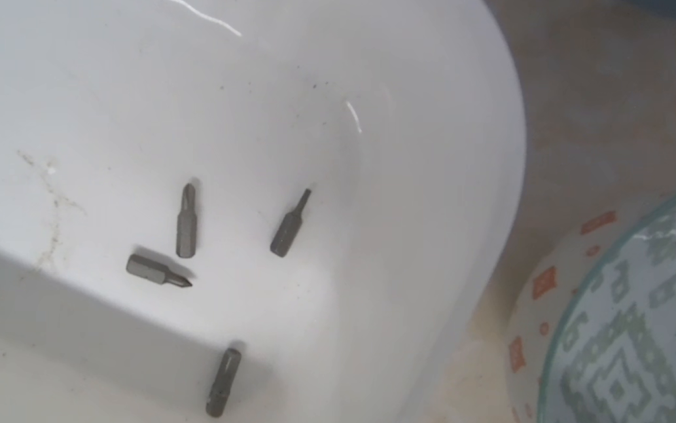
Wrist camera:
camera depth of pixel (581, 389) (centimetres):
19.9
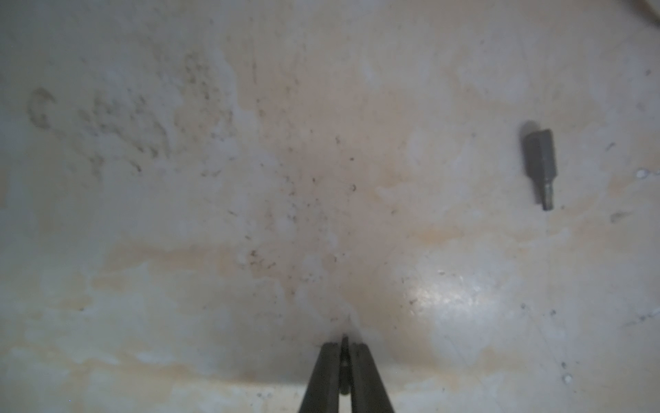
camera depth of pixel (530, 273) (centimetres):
8.4
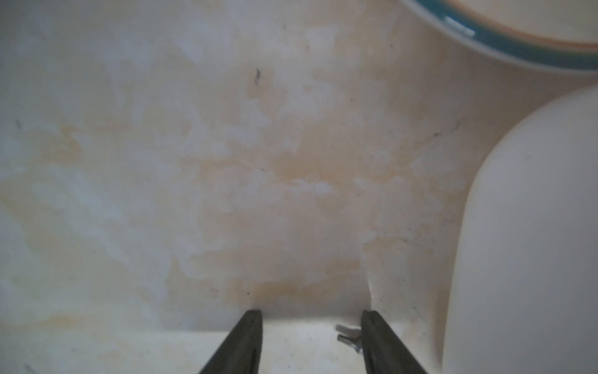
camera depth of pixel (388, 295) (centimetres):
9.3
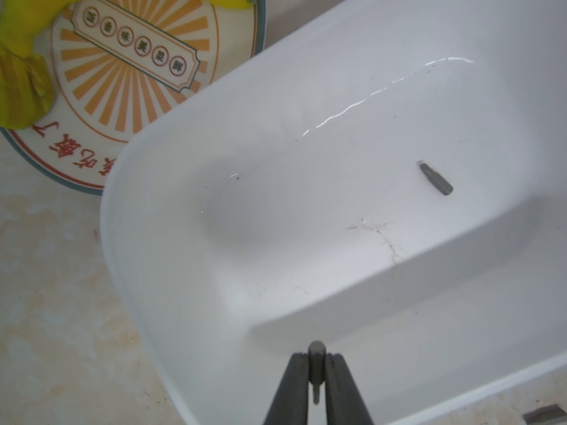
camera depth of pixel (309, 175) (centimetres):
15.9
